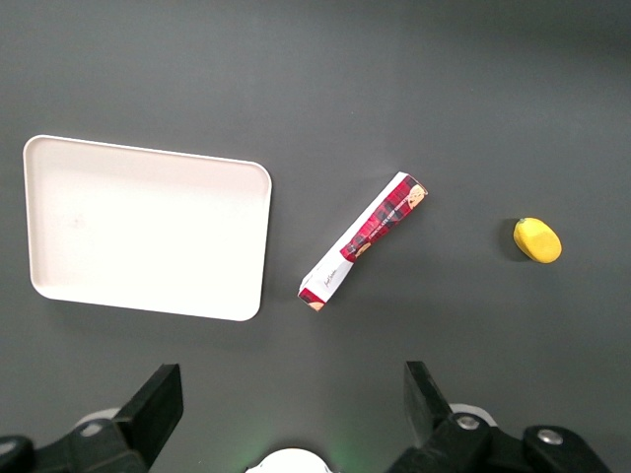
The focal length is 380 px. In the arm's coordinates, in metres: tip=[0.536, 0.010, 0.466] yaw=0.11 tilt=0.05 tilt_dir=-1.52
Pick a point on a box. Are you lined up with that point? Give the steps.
Box: at (362, 240)
Spot straight below the gripper: (309, 213)
Error right in the image ≈ 0.077 m
Error up in the image ≈ -0.034 m
Image right, in the arm's axes = (cos(yaw), sin(yaw)) = (cos(0.11), sin(0.11)) = (0.994, 0.110)
Image up, in the arm's axes = (-sin(yaw), cos(yaw)) = (-0.110, 0.994)
Move = error right × image right + error up × image up = 0.077 × (0.994, 0.110) + (-0.034) × (-0.110, 0.994) = (0.080, -0.025) m
New position = tip + move = (0.536, 0.010) + (0.080, -0.025) = (0.616, -0.015) m
Distance to move = √(0.080² + (-0.025)²) = 0.084 m
Lined up (within 0.02 m)? 0.084 ≥ 0.02, so no
